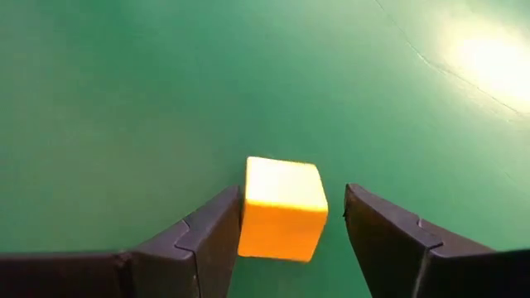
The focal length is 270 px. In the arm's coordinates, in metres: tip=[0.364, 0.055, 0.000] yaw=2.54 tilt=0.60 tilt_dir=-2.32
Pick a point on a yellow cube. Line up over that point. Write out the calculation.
Yellow cube: pixel (281, 207)
Where the gripper would land: (295, 195)
Gap right in the image ≈ -0.008 m
Gap up in the image ≈ -0.006 m
Image right, in the arm's axes = (cos(yaw), sin(yaw)) = (cos(2.54), sin(2.54)) = (-0.824, 0.566)
Image up, in the arm's axes = (-sin(yaw), cos(yaw)) = (-0.566, -0.824)
Move = gap right * image right + gap up * image up = -0.008 * (-0.824, 0.566) + (-0.006) * (-0.566, -0.824) = (0.010, 0.000) m
Goal = tip + move = (0.364, 0.055) + (0.010, 0.000) = (0.374, 0.055) m
Length of the move = sqrt(0.010^2 + 0.000^2) = 0.010 m
Lined up before the move (within 0.02 m)? 0.010 < 0.02, so yes
